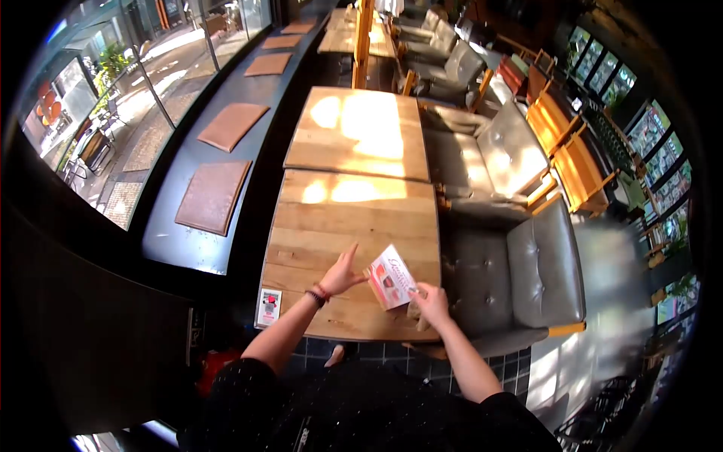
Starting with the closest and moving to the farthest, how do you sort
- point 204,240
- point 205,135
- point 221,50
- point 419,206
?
point 419,206 → point 204,240 → point 205,135 → point 221,50

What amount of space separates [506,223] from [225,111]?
1.841 meters

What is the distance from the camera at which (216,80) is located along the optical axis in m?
1.450

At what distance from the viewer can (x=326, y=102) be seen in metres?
1.087

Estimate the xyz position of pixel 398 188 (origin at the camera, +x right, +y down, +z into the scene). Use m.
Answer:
(0.179, -0.133, 0.885)

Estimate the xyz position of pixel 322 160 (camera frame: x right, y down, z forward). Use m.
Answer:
(-0.118, -0.247, 0.901)

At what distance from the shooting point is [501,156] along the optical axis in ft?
3.757

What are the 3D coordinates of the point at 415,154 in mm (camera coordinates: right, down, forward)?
(273, -295, 953)

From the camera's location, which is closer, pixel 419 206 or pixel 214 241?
pixel 419 206

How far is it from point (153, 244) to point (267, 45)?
7.541 ft

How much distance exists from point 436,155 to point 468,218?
18.67 inches

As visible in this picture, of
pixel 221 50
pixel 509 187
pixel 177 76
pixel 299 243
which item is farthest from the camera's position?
pixel 177 76

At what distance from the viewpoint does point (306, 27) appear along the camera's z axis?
2077 millimetres

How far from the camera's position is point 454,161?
125.3 centimetres

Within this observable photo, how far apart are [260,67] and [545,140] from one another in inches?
120.84

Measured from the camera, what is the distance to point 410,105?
1115 mm

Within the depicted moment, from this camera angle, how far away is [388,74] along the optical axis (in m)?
2.707

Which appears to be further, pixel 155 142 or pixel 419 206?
pixel 155 142

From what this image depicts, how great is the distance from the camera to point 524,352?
1.170 metres

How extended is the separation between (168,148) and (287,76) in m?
1.065

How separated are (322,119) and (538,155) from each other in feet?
3.674

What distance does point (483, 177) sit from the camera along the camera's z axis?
117.3 cm

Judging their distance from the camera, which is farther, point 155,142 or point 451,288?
point 155,142
